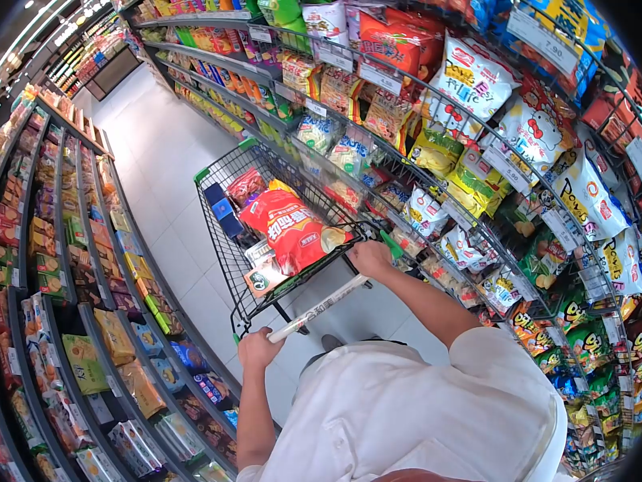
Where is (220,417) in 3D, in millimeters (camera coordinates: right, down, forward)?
(-526, 939, 985)

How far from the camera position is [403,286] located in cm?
49.9

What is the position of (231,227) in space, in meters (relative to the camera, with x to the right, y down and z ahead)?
(-0.381, -0.059, 1.005)

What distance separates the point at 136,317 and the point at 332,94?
147.7cm

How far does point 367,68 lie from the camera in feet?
1.375

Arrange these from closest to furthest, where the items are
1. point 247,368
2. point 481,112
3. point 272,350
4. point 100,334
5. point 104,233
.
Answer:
point 481,112
point 247,368
point 272,350
point 100,334
point 104,233

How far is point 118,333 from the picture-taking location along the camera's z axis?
2.734 ft

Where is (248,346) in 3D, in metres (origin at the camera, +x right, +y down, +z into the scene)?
(-0.184, 0.269, 0.569)

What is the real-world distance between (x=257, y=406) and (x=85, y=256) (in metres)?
1.363

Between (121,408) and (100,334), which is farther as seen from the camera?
(100,334)

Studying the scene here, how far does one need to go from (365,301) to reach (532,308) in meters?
0.977

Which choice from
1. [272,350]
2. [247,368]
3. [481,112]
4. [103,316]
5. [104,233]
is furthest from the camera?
[104,233]

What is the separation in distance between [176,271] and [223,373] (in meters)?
0.877

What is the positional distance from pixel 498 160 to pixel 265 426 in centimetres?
69.2

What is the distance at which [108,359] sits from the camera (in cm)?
64.7

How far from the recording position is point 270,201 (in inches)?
37.17

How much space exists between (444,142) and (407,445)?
2.273 ft

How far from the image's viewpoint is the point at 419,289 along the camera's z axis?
460 mm

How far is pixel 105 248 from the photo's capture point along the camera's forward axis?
120.3 centimetres

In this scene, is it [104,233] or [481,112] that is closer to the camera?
[481,112]

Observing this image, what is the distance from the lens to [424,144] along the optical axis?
62.8 centimetres

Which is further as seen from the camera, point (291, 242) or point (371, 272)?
point (291, 242)

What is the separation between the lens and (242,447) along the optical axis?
331 millimetres
